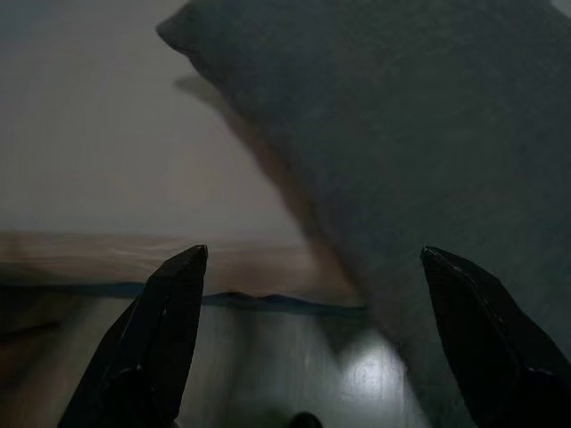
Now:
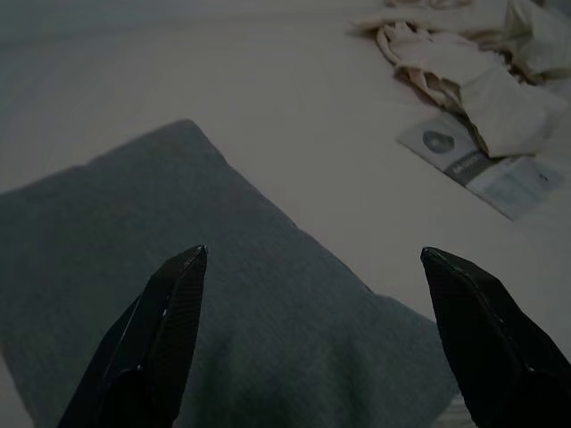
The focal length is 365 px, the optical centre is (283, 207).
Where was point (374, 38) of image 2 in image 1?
out of view
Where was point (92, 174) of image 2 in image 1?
out of view
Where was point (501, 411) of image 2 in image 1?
on the gripper
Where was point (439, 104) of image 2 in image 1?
out of view
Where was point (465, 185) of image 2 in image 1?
out of view
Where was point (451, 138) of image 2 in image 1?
out of view
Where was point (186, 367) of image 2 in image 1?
on the gripper
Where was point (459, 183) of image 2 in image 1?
out of view
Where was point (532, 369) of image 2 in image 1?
on the gripper
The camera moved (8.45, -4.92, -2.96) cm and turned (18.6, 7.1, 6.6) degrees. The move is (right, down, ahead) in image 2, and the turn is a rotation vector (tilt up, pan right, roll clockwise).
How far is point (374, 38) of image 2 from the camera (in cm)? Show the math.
Same point in image 1: out of view, so can't triangulate
Depth by eye ≈ 81.7 cm
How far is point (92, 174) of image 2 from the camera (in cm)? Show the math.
Same point in image 1: out of view, so can't triangulate
Depth by eye ≈ 34.8 cm
